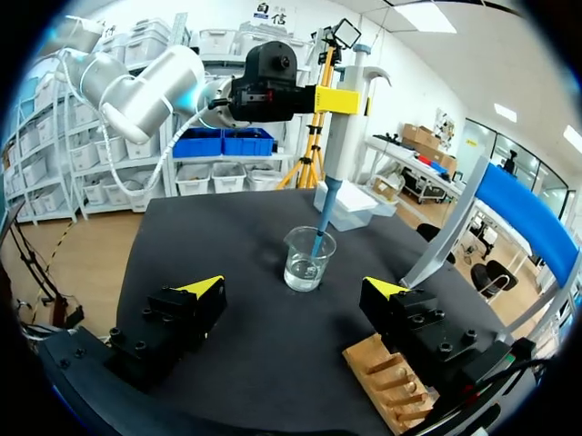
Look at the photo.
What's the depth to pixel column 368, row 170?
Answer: Looks like 283.0 cm.
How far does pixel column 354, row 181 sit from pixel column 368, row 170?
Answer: It's about 41.6 cm.
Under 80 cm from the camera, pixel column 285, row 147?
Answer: no
